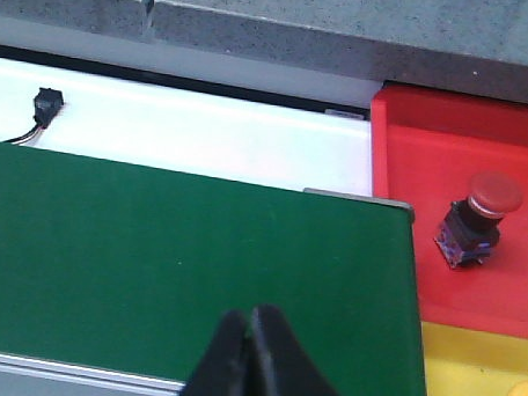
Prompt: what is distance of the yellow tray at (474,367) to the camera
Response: Its depth is about 38.1 cm.

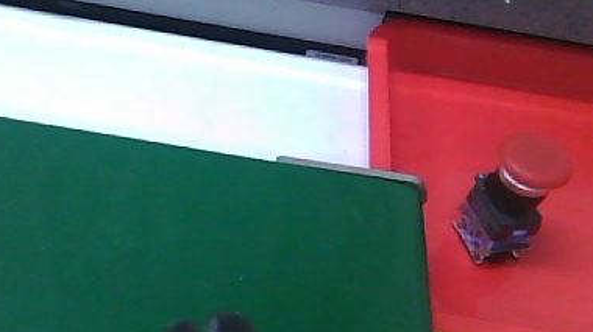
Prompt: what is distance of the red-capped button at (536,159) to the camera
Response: Its depth is about 39.2 cm.

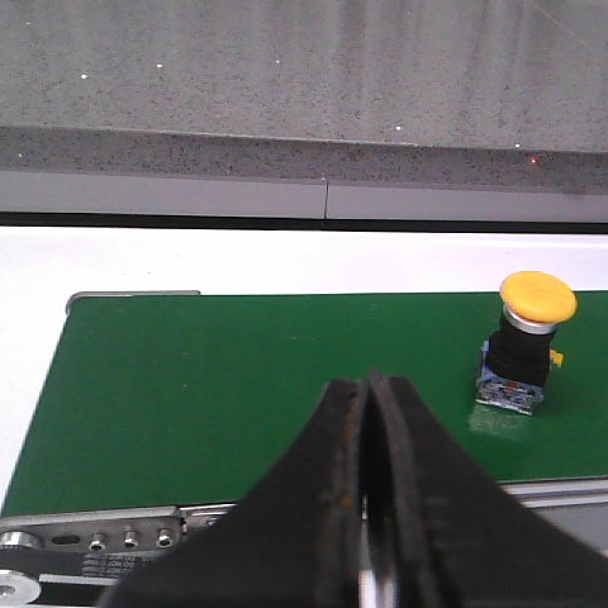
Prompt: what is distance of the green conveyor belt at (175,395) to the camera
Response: Its depth is about 33.6 cm.

